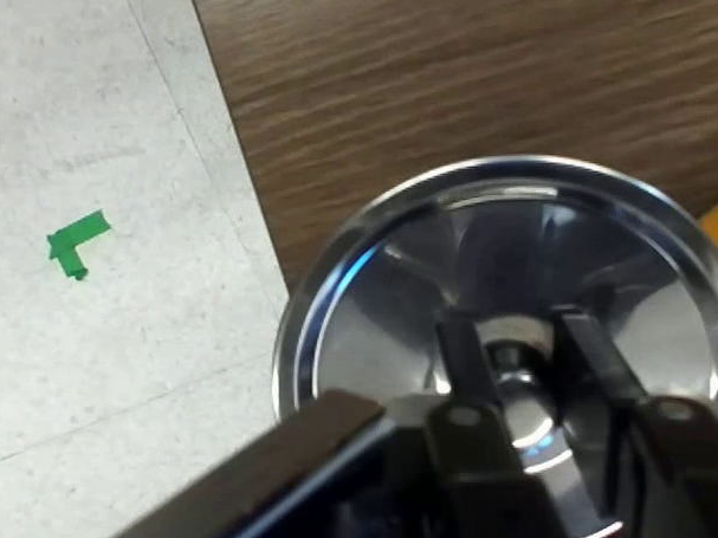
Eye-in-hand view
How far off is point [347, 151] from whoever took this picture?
Roughly 21 centimeters.
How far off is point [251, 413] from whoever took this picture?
Roughly 97 centimeters.
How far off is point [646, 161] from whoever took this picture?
Roughly 20 centimeters.
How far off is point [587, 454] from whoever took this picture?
Roughly 14 centimeters.
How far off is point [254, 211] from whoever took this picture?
Roughly 93 centimeters.
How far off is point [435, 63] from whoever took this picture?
Roughly 20 centimeters.
